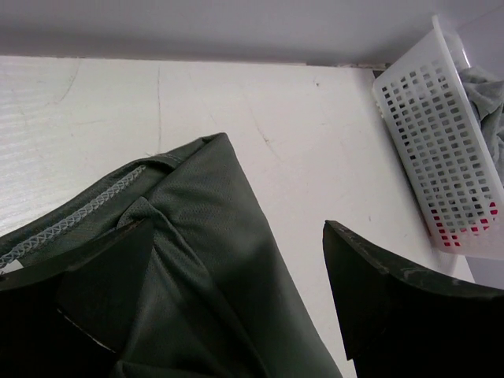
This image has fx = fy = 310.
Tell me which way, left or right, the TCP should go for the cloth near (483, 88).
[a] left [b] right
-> [b] right
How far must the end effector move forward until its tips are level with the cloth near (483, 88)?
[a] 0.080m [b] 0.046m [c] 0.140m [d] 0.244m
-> [d] 0.244m
